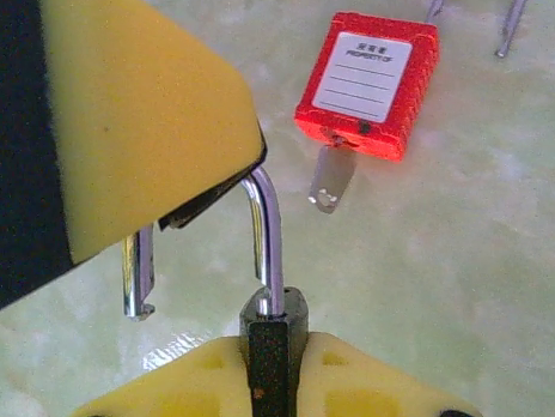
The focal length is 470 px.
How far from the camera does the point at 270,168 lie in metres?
0.191

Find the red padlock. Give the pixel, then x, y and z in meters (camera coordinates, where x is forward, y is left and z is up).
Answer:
(369, 83), at (0.160, -0.032, 0.043)

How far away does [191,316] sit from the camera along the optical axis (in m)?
0.192

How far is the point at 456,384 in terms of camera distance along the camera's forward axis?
153mm

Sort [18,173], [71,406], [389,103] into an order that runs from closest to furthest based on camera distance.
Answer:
[18,173] → [389,103] → [71,406]

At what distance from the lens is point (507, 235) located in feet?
0.507

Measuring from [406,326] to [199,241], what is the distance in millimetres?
88

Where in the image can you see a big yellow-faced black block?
(117,107)

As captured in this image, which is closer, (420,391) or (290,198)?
(420,391)

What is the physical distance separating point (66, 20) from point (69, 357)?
0.647 ft

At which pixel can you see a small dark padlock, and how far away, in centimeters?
(273, 313), 8.7 centimeters

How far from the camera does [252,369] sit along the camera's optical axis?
0.082 m

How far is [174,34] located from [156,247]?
0.154 m

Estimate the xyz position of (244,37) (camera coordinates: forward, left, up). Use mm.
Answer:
(208, 15, 78)

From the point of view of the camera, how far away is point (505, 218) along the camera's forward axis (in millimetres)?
156

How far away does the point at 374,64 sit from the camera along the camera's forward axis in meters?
0.160

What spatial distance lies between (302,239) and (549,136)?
0.092 m

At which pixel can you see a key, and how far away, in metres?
(330, 182), 0.179 metres

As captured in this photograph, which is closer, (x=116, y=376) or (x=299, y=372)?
(x=299, y=372)

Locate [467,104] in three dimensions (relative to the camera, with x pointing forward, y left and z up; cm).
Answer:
(16.7, -6.8, 3.7)

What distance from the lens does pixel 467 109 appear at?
16.6 centimetres
